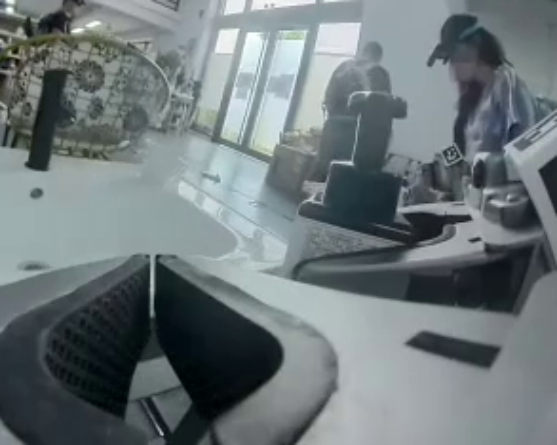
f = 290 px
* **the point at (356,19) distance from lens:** 3.65m
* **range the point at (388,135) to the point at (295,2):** 5.20m
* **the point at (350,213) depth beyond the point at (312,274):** 0.03m
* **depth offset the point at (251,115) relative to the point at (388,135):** 4.65m
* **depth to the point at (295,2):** 4.06m
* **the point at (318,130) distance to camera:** 3.82m
